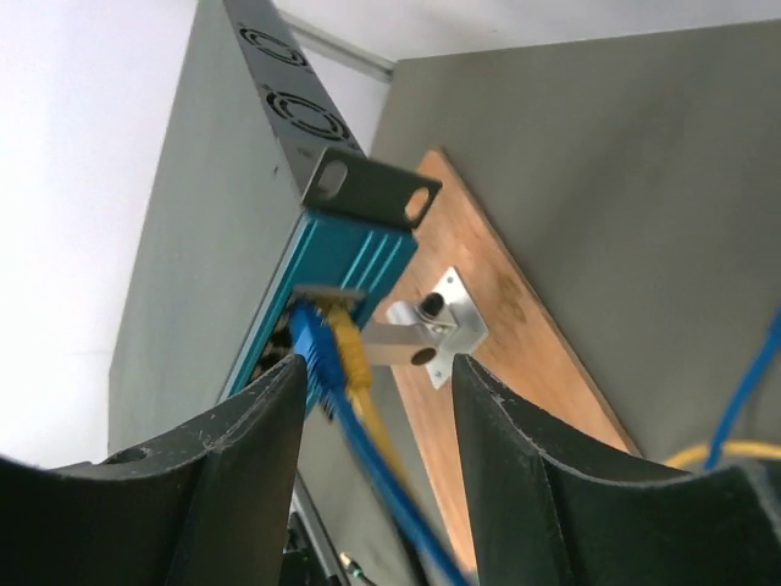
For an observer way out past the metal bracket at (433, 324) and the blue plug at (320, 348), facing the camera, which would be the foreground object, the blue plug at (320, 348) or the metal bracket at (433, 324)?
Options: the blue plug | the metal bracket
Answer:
the metal bracket
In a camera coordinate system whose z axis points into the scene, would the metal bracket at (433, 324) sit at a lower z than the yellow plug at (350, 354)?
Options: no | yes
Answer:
no
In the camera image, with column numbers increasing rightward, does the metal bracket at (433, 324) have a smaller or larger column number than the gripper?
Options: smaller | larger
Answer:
larger
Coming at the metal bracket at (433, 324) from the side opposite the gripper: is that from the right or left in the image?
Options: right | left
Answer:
right
